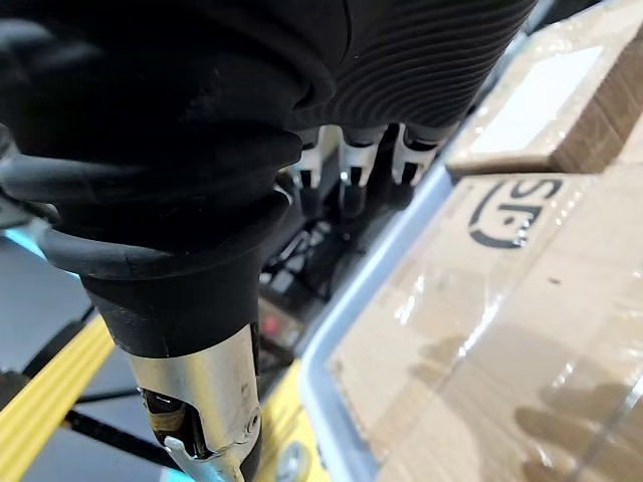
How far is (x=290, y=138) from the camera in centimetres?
6.3

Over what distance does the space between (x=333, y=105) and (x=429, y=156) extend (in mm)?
66

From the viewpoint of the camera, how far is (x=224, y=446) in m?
0.083

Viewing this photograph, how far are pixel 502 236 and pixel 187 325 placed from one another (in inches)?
9.41

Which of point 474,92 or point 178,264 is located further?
point 474,92

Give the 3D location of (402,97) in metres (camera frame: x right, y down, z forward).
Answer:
(0.023, -0.040, 0.079)

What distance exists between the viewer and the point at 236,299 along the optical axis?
7.0 cm

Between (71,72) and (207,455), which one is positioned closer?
(71,72)

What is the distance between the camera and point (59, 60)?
0.123 feet

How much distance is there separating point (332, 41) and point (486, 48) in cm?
3.9

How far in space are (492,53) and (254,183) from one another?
6.2cm

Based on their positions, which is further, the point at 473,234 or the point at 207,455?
the point at 473,234

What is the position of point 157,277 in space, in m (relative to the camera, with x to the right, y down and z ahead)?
(-0.030, 0.005, 0.057)

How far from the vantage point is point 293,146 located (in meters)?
0.064

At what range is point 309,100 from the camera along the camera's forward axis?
6.5cm

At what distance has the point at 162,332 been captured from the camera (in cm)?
6.6

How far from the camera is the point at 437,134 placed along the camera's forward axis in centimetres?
10.5
